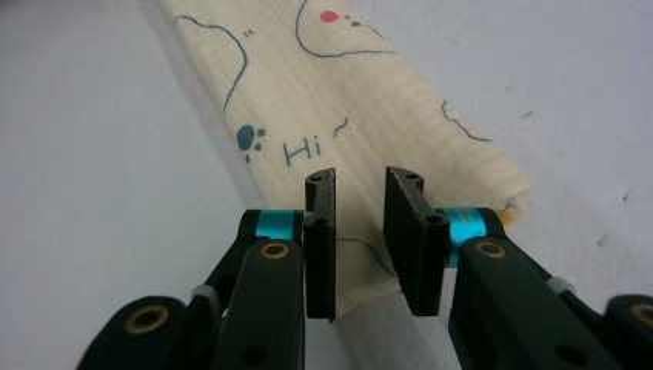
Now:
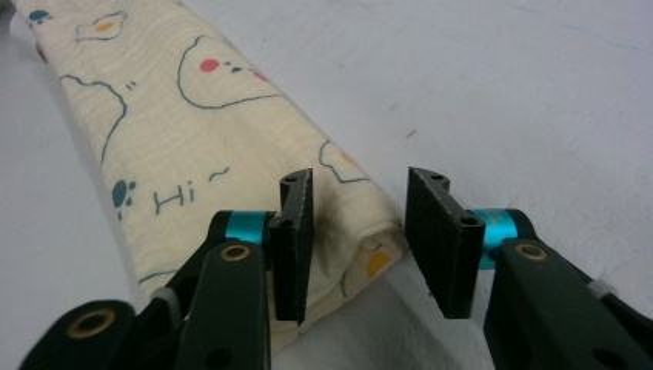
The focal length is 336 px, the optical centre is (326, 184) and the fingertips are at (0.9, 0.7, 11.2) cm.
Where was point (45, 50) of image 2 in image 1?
out of view
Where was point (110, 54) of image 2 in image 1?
[225, 1]
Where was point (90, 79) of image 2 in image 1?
[206, 21]
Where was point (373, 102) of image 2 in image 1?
[488, 80]
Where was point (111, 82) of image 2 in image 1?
[229, 28]
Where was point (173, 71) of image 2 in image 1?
[290, 21]
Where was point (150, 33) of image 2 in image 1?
out of view
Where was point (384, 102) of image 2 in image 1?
[499, 82]
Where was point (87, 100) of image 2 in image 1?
[206, 43]
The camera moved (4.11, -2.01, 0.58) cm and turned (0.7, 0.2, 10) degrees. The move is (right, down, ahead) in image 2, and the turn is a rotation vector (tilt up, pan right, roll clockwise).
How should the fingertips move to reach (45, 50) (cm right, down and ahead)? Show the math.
In image 1: out of view, so can't triangulate
Estimated depth ≈ 19.7 cm
Right of the camera ≈ -16.6 cm
Down from the camera ≈ -8.0 cm
From the fingertips = (right, down, depth) − fingertips = (-16.6, -8.0, 19.7) − (0.9, 0.7, 11.2) = (-17.5, -8.7, 8.5) cm
Between the fingers? no
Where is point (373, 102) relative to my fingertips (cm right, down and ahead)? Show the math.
In image 1: (488, 80)
Lens distortion: small
Without the rotation = (488, 80) rotated by (-0.7, -0.2, -10) degrees = (466, 58)
Shift in x = 466 − 373 = 93 px
Pixels from centre = 466 − 326 = 140 px
Depth = (focal length × move right − pixels from centre × move ahead) / shift = (336 × 4.11 − 140 × 0.58) / 93 = (1380.96 − 81.2) / 93 = 1299.76 / 93 = 14.0 cm
Right of the camera = (x − centre x) × depth / focal length = (373 − 326) × 14.0 / 336 = 2.0 cm
Down from the camera = (y − centre y) × depth / focal length = (102 − 184) × 14.0 / 336 = -3.4 cm
From the fingertips = (right, down, depth) − fingertips = (2.0, -3.4, 14.0) − (0.9, 0.7, 11.2) = (1.1, -4.1, 2.8) cm
Between the fingers? no
